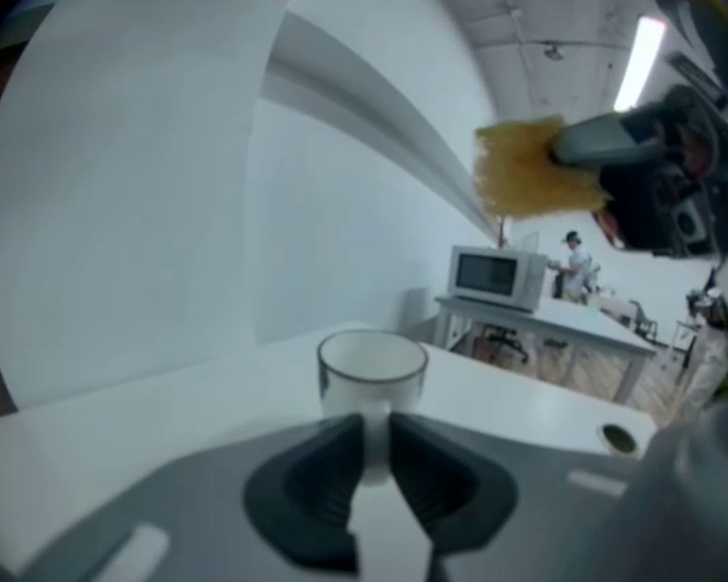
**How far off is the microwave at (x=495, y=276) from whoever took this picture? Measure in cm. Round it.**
81 centimeters

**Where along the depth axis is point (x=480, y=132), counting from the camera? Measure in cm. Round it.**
10 centimeters

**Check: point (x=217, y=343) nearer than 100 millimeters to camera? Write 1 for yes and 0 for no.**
0

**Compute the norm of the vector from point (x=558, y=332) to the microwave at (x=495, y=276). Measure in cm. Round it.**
35 centimeters

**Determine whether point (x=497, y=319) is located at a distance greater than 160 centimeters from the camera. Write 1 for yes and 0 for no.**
0

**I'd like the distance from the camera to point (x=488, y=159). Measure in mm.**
104 millimeters

